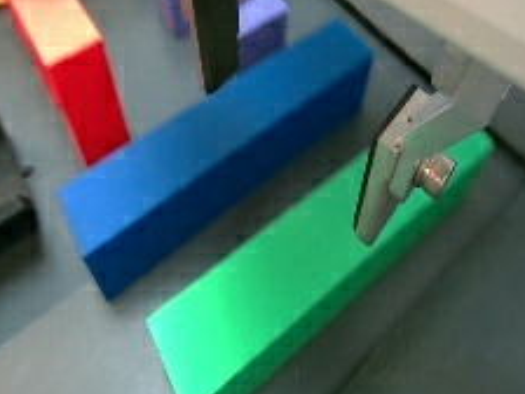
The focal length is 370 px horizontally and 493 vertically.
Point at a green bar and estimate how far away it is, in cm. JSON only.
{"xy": [228, 331], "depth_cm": 15.7}
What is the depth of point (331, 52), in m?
0.242
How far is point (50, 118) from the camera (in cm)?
25.9
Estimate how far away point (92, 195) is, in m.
0.186
